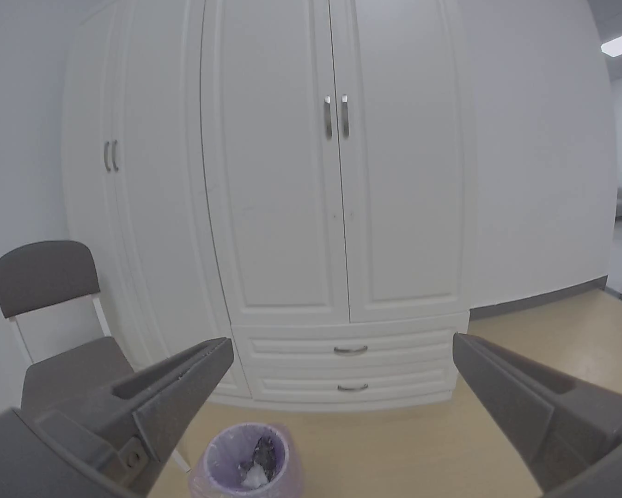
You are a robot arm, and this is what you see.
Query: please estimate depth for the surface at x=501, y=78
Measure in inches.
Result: 33.8
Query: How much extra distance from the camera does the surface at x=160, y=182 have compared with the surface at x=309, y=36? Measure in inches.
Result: 7.1
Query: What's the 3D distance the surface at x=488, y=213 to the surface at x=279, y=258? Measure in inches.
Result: 45.0
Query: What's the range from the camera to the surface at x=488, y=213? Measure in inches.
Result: 42.9
